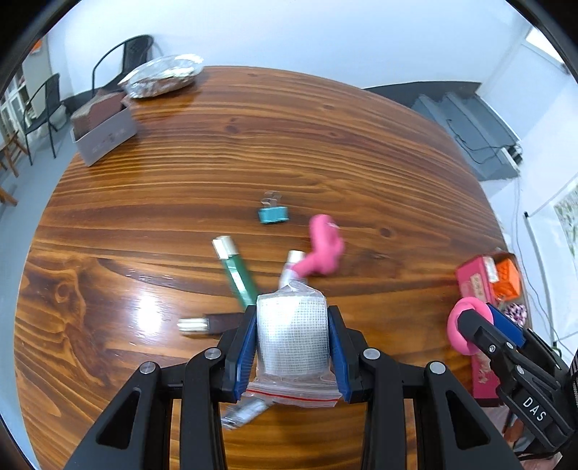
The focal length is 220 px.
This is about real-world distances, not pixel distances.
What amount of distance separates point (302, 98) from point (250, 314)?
46.1cm

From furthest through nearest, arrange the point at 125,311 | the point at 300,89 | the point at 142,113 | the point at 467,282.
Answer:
the point at 300,89, the point at 142,113, the point at 467,282, the point at 125,311

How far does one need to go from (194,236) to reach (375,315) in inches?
8.38

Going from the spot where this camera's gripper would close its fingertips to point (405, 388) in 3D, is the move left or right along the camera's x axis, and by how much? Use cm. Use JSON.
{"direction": "right", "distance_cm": 3.9}

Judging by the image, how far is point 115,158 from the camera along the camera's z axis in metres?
0.242

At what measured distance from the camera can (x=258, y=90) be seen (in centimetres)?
37.6

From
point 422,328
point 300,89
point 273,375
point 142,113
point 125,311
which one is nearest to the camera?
point 273,375

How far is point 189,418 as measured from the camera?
0.043 m

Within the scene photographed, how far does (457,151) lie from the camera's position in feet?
1.651

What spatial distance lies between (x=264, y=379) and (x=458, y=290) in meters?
0.314

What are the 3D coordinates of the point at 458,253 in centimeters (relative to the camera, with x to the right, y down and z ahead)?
(28.0, -0.2, 30.1)

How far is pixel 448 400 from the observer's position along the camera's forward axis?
47 millimetres

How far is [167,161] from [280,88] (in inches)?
12.33

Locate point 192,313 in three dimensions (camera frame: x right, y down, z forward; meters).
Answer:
(-0.094, 0.055, 0.189)

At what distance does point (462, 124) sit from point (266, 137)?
1.699m

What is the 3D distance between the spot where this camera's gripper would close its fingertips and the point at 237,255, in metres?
0.098

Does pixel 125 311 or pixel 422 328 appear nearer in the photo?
pixel 125 311

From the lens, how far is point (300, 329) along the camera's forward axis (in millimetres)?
95

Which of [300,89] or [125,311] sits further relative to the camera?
[300,89]

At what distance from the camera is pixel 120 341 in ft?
0.520

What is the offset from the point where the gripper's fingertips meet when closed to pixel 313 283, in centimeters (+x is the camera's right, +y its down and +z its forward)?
(2.1, -0.5, 9.6)

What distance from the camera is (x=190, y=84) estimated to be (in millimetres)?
358

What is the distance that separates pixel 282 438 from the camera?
15.5 cm

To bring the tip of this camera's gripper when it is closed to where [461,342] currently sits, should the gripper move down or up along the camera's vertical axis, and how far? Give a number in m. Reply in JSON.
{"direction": "down", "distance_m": 0.031}

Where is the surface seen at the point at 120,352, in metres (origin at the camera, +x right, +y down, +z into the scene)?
(-0.169, 0.096, 0.154)

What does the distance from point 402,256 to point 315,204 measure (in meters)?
0.132

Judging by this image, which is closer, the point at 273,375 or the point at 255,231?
the point at 273,375
